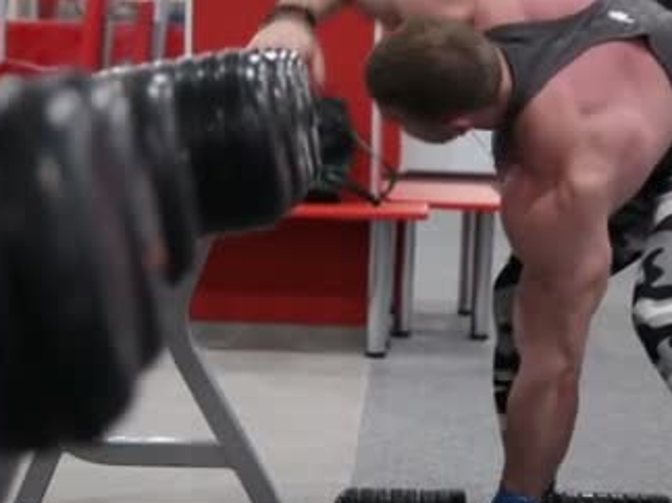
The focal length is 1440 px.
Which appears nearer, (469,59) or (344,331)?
(469,59)

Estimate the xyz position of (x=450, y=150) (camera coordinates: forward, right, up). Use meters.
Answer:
(10.98, 0.87, 0.77)

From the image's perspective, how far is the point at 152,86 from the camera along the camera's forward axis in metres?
1.06

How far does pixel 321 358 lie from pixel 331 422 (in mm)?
852

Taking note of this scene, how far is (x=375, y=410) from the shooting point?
13.5ft

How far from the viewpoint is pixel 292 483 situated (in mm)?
3392

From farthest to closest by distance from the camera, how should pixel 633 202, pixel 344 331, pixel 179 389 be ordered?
pixel 344 331 > pixel 179 389 > pixel 633 202

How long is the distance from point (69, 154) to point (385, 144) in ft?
16.4

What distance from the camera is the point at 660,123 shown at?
2394 millimetres

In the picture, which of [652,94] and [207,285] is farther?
[207,285]

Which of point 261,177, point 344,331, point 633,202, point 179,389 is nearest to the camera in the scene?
point 261,177

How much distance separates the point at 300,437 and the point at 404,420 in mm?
353

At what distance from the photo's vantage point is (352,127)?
4.89m

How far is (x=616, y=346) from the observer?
5189 millimetres

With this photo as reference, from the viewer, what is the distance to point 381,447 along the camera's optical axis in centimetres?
372

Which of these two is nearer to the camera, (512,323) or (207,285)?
(512,323)

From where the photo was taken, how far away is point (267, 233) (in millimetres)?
5059

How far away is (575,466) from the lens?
3.59 m

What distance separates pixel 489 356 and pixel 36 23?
4.47 metres

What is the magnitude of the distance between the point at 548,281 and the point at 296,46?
0.55 meters

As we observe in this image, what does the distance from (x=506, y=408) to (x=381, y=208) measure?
2221 millimetres

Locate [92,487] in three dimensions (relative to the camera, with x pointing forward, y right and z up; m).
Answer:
(3.36, -0.56, -0.55)

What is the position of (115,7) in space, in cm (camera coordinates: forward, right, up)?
(981, -151, 167)
